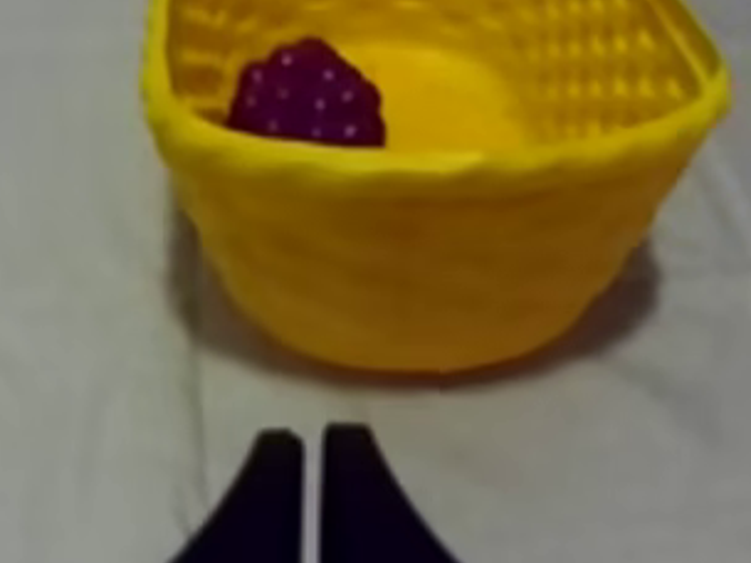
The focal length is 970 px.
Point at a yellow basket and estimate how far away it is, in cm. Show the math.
Pixel: (443, 243)
Edge pixels: (141, 83), (710, 131)
Apparent size = sqrt((710 - 141)**2 + (131 - 83)**2) = 571 px
Actual size ~ 15.7 cm
Depth = focal length * actual size / apparent size = 970 * 15.7 / 571 = 26.7 cm
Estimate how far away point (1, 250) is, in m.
0.36
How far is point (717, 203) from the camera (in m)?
0.39
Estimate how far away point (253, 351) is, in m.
0.33
